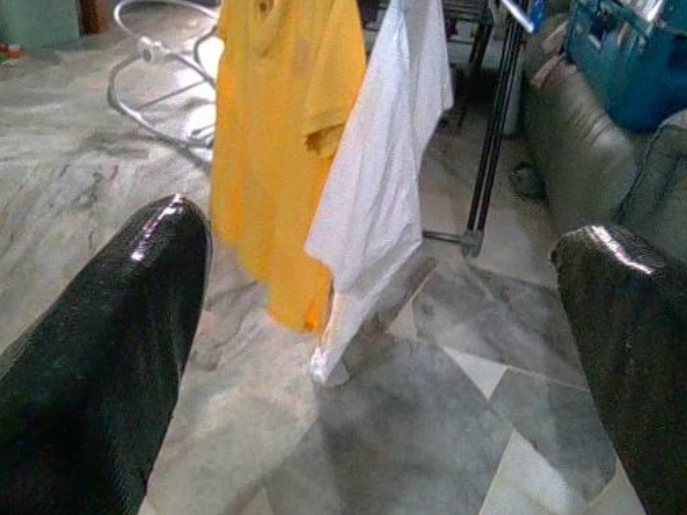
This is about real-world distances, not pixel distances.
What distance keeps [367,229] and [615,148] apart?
623mm

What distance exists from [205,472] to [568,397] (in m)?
0.69

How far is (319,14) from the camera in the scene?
28.27 inches

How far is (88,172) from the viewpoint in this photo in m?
1.55

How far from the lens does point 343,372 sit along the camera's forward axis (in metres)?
1.07

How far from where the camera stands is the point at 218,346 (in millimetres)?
1093

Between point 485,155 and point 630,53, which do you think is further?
point 485,155

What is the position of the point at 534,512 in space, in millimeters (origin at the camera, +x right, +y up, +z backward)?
(306, -407, -894)

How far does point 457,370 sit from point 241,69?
698 millimetres

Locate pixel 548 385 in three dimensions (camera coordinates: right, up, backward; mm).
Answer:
(406, -253, -1095)

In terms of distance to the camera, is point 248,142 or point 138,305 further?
point 248,142

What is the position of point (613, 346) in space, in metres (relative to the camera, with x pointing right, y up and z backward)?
(0.042, -0.014, -0.085)

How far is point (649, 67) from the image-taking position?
963 mm

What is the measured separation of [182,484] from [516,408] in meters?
0.61

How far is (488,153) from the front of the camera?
129.6cm

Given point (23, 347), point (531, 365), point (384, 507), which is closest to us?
point (23, 347)

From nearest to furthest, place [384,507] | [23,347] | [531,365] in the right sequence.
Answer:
[23,347] < [384,507] < [531,365]

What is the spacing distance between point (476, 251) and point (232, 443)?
76.7cm

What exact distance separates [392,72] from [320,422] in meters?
0.61

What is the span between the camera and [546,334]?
1.21m

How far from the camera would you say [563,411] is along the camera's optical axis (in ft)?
3.45

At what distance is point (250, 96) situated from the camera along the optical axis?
0.86 m

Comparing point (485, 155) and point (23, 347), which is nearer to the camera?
point (23, 347)
